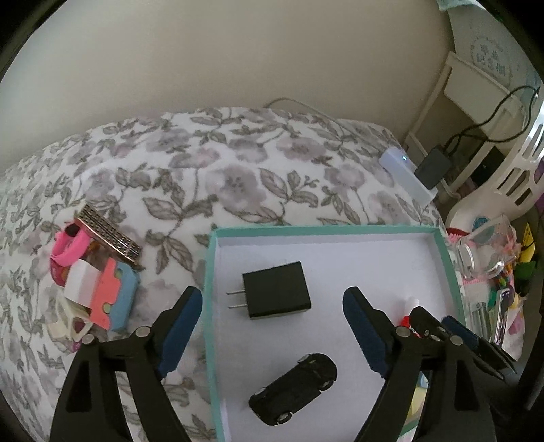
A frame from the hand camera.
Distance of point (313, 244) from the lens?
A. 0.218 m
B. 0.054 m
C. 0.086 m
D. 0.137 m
A
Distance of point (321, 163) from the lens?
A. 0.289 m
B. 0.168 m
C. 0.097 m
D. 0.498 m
A
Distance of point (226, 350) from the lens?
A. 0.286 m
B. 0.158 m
B
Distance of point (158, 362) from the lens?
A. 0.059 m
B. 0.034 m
A
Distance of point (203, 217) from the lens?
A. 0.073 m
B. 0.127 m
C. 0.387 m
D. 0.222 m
D
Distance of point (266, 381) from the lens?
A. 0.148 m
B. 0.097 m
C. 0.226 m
A
